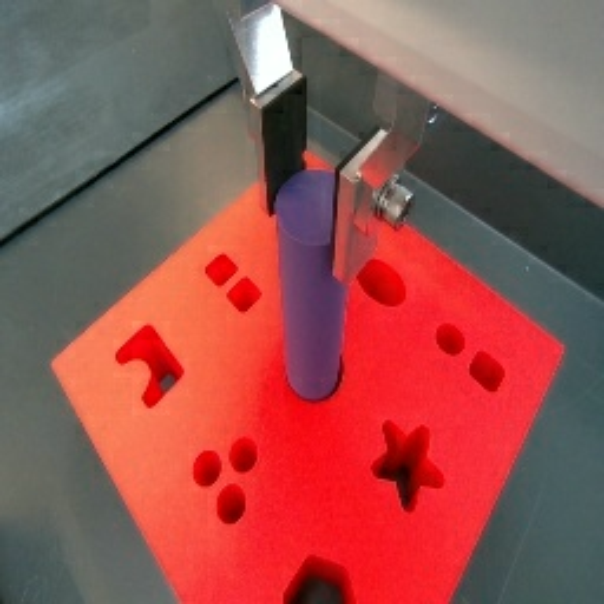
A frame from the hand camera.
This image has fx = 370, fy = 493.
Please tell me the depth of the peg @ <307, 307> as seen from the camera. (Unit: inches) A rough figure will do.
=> 6 in
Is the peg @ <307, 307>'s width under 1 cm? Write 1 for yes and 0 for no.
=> 0
